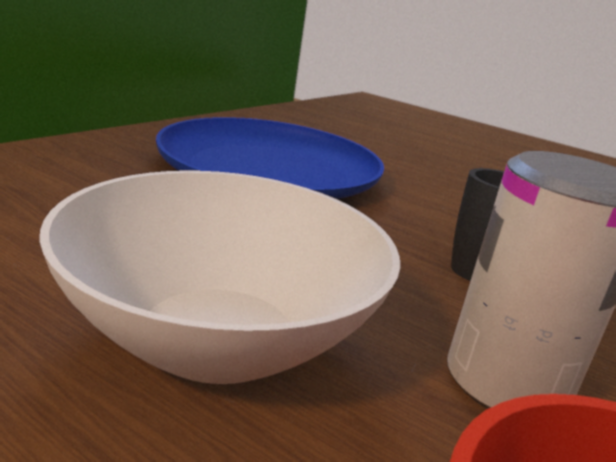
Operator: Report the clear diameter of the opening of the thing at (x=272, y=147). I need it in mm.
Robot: 217
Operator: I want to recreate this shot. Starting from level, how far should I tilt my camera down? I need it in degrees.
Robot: 24
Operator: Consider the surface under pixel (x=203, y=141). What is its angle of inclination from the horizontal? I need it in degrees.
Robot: 21
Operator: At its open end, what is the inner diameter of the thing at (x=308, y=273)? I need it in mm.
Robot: 165
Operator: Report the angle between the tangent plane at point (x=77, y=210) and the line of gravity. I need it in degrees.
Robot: 14
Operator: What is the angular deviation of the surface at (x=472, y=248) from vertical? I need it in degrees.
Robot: 6
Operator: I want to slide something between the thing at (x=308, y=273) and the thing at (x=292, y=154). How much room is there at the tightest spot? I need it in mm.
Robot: 96
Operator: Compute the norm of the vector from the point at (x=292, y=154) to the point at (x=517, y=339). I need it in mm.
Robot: 405
